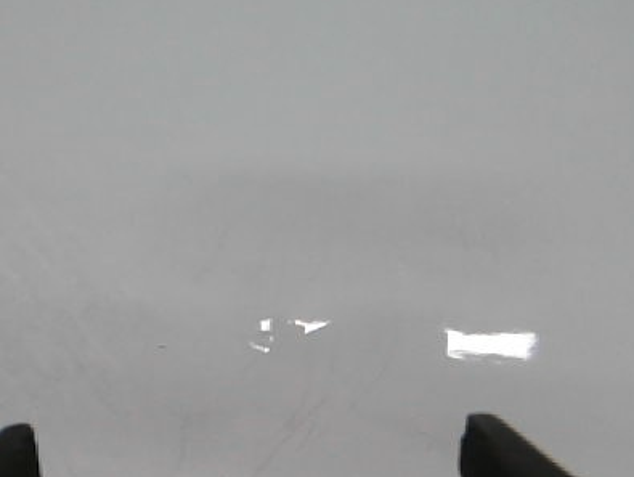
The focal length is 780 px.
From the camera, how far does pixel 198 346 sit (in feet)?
0.916

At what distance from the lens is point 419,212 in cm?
27.4

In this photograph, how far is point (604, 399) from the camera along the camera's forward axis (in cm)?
26.8

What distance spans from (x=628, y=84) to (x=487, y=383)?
0.356 ft

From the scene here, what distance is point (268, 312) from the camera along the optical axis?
10.93 inches

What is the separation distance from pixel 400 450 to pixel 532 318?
6.3cm

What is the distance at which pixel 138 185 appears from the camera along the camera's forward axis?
282mm

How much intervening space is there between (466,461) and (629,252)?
0.599 feet

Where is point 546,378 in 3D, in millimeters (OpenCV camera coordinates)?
(76, 47, 270)

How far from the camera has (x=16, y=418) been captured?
11.14 inches

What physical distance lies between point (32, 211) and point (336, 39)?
0.416 feet

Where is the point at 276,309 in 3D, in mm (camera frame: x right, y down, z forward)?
(-14, 25, 277)

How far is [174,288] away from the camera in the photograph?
280 mm

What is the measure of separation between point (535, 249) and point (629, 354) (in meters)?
0.045

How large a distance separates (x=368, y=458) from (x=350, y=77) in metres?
0.132

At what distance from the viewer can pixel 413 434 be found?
273 millimetres

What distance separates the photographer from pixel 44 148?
0.285m

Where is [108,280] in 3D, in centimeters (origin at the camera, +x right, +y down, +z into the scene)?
(-7.6, 1.5, 28.2)
